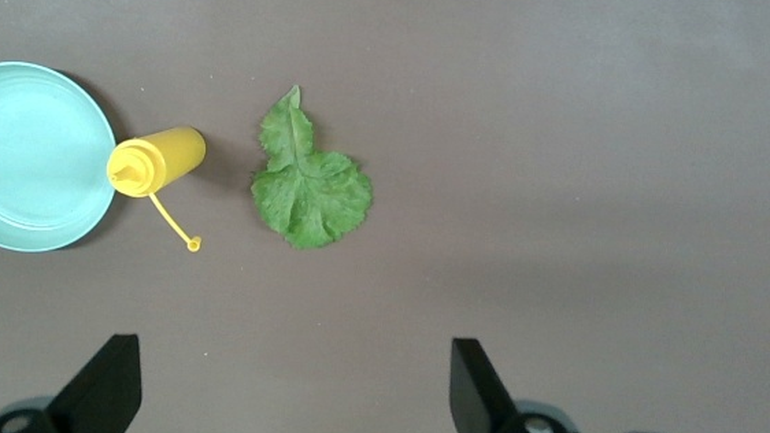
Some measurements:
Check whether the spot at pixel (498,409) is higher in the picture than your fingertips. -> No.
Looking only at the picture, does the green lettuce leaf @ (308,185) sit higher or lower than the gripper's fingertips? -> In the picture, the green lettuce leaf @ (308,185) appears higher than the gripper's fingertips.
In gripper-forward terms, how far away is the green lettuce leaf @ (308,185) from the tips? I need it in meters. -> Around 0.395 meters forward.
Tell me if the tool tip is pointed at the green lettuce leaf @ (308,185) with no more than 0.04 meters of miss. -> Yes.
